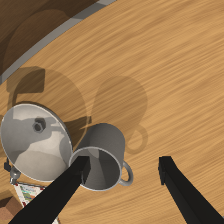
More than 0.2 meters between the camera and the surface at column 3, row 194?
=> yes
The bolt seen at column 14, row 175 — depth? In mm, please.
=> 431 millimeters
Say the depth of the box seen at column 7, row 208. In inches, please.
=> 17.8 inches
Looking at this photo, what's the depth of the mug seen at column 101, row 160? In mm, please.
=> 405 millimeters
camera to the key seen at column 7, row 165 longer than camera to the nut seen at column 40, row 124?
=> yes
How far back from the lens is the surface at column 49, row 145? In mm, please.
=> 416 millimeters
